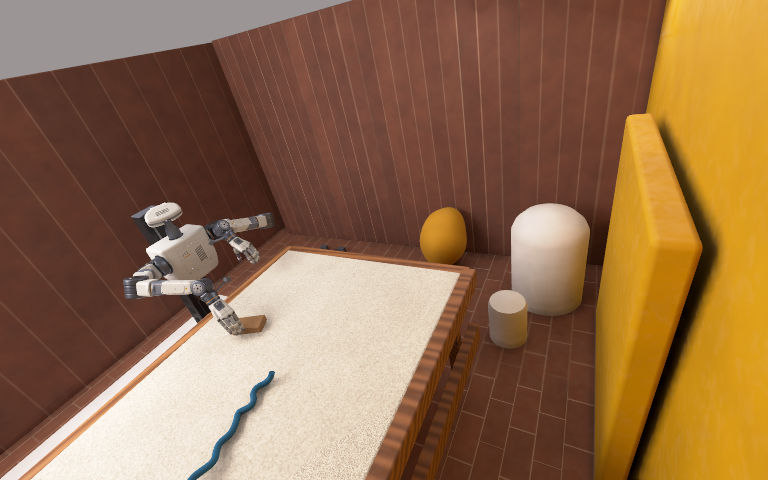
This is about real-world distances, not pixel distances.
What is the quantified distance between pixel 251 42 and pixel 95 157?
4.732 ft

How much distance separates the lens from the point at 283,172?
347.0 centimetres

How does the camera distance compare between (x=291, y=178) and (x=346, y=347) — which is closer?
(x=346, y=347)

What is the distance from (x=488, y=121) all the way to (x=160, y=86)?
258.2 centimetres

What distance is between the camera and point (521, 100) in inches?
85.64

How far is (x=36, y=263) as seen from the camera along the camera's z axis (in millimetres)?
2253

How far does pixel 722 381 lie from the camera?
0.713m

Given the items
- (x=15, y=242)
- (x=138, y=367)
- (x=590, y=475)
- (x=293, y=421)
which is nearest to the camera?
(x=293, y=421)

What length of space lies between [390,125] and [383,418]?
2125mm

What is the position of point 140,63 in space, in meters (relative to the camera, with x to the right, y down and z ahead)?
(-1.864, -1.351, 2.675)

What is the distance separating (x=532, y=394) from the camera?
1.833 metres

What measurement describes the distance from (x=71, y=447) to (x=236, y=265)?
244.3 cm

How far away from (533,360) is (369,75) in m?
2.174

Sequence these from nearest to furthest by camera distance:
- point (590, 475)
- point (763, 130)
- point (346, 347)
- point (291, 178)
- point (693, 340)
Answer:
point (763, 130)
point (693, 340)
point (346, 347)
point (590, 475)
point (291, 178)

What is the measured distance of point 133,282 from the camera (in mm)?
1537

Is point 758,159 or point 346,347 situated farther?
point 346,347

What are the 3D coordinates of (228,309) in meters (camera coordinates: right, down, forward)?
(-0.677, 0.303, 1.522)

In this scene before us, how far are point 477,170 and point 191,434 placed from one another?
2243 millimetres

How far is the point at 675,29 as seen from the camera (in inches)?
56.13

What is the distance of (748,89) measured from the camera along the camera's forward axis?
72.4 centimetres

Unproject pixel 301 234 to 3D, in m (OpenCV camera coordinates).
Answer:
(-0.917, -0.061, 3.884)

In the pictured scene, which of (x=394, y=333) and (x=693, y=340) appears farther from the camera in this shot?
(x=394, y=333)

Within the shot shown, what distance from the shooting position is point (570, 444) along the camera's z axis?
1600 millimetres
